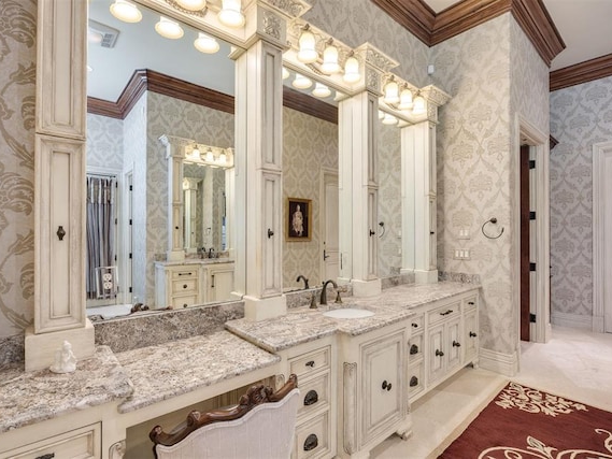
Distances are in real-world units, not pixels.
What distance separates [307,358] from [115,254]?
106 cm

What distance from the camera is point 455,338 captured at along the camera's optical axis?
113 inches

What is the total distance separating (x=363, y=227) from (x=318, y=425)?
1.43 metres

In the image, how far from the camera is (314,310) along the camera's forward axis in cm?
221

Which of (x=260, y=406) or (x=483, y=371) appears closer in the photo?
(x=260, y=406)

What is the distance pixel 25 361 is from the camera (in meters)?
1.20

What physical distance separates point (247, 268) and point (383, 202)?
1814 mm

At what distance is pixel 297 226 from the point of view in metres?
2.45

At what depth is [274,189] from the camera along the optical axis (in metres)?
1.96

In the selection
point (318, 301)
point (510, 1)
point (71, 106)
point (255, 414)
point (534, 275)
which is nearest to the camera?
point (255, 414)

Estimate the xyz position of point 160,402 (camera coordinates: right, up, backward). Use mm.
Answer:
(-508, -605, -1150)

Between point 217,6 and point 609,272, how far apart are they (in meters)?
5.38

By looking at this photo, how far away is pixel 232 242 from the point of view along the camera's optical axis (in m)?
1.99

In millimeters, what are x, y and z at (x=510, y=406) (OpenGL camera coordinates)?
(1521, -1324, -2523)

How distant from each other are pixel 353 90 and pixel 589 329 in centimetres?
452

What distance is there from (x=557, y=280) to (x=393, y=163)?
3337mm

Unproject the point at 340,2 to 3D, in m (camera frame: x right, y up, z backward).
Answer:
(0.28, 1.84, -2.71)

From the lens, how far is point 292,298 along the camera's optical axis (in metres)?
2.27

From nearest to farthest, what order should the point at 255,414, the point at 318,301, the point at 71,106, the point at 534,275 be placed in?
1. the point at 255,414
2. the point at 71,106
3. the point at 318,301
4. the point at 534,275

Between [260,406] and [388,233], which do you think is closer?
[260,406]

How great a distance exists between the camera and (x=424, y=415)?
94.4 inches

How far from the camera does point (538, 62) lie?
3937 mm

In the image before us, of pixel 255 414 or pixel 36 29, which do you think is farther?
pixel 36 29
